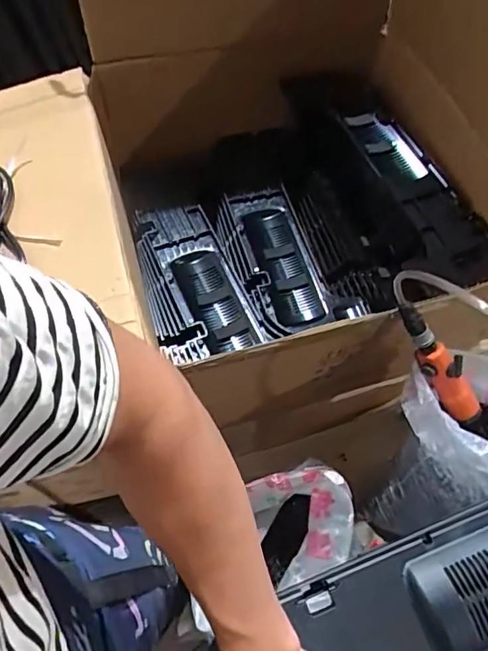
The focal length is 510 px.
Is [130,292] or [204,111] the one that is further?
[204,111]

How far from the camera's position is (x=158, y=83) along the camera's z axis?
0.984 meters

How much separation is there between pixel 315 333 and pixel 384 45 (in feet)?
2.476

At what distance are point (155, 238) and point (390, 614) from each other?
70.4 cm

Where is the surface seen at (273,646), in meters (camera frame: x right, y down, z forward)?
(0.022, 0.239, 0.380)

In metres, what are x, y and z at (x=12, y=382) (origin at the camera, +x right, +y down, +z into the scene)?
(-0.095, 0.023, 0.210)

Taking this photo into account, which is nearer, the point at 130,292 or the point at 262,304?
the point at 130,292

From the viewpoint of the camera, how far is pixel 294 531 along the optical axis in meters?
0.739

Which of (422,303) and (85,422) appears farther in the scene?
(422,303)

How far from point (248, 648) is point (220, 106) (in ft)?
3.357

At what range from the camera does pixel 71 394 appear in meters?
0.240

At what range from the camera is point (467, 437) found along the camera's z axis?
1.977ft

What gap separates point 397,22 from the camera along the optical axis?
1.000 meters

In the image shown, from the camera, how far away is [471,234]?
0.828 meters

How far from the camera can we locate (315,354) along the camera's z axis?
26.72 inches

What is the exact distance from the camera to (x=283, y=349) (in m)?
0.631

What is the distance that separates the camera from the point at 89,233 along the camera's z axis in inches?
29.67

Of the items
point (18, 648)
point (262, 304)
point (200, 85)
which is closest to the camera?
point (18, 648)

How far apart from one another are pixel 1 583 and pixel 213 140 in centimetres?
106.5

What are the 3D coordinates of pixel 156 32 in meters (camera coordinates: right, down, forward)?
(-0.154, -0.517, 0.896)

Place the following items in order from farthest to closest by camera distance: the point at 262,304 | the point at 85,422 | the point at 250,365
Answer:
the point at 262,304 > the point at 250,365 > the point at 85,422

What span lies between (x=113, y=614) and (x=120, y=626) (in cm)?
1.5

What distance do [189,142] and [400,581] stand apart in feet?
3.259
